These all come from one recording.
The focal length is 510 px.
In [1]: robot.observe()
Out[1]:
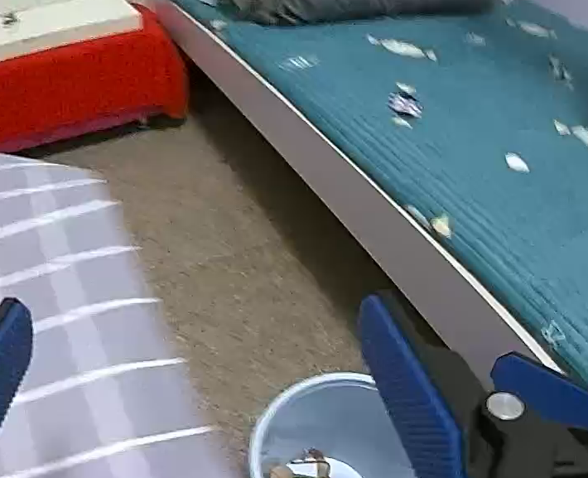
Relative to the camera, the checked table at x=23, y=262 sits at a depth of 22 cm.
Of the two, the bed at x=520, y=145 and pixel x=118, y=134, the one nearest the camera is the bed at x=520, y=145.
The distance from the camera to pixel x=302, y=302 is 113 cm.
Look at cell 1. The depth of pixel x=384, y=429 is 72 cm.
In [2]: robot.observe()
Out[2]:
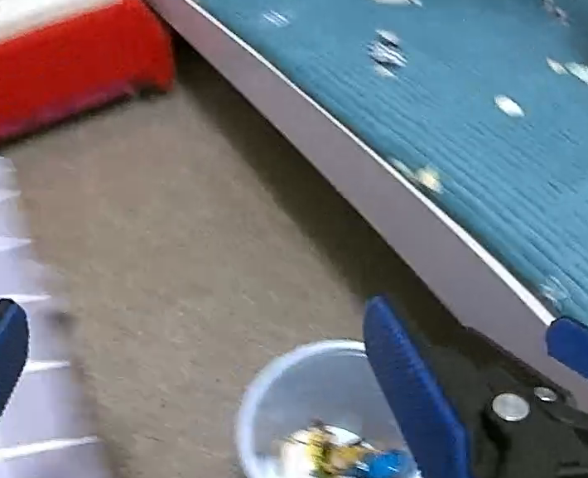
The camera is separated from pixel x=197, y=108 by 149 cm.
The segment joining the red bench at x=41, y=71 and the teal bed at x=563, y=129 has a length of 127 cm.
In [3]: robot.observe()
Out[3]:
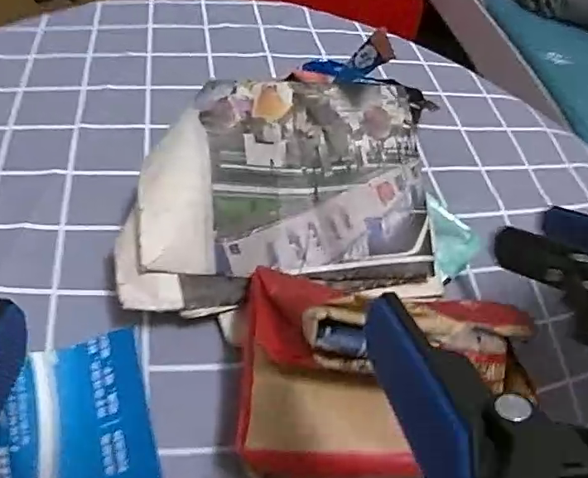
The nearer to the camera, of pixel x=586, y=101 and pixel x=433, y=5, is pixel x=586, y=101.
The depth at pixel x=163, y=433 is 17 cm.
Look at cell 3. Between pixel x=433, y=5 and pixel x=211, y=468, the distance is 150 cm.
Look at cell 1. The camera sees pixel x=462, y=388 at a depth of 9 cm.
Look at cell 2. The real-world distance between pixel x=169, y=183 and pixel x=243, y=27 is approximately 47 cm.
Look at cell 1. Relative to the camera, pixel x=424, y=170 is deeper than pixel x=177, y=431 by 60 cm.
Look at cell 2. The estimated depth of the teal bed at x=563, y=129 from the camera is 71 cm.
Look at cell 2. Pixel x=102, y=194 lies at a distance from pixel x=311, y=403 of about 80 cm.
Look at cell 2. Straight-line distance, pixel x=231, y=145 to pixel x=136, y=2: 50 cm.
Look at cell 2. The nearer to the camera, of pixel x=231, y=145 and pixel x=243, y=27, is pixel x=243, y=27.
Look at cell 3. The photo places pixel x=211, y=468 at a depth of 17 cm.
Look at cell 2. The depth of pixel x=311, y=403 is 75 cm.
